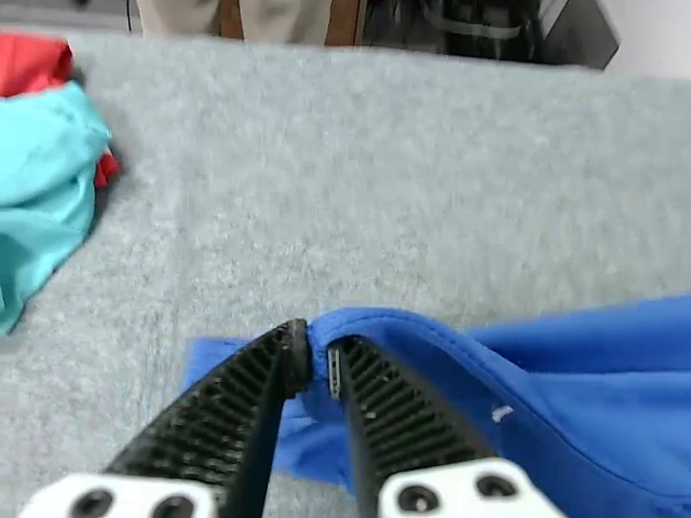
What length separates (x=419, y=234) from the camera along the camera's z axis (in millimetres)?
388

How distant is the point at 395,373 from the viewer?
4.30 inches

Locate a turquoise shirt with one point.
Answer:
(44,183)

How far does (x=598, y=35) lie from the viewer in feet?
3.012

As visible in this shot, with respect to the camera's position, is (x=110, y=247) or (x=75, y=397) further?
(x=110, y=247)

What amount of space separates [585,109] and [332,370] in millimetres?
460

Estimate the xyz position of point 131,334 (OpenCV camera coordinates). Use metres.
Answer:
(-0.136, 0.054, 0.332)

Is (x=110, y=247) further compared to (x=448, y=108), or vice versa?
(x=448, y=108)

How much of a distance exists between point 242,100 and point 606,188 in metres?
0.331

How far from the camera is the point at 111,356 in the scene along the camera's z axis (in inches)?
12.74

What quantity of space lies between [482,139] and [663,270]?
18.0 centimetres

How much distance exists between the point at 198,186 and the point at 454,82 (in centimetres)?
26.8

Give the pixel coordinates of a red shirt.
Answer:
(32,63)

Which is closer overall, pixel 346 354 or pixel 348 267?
pixel 346 354

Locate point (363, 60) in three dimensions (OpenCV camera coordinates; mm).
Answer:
(31, -193, 490)

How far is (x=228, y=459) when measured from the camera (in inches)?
3.32

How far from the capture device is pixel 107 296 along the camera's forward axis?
0.346m

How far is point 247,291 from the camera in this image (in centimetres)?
35.3

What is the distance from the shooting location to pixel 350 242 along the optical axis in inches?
14.96
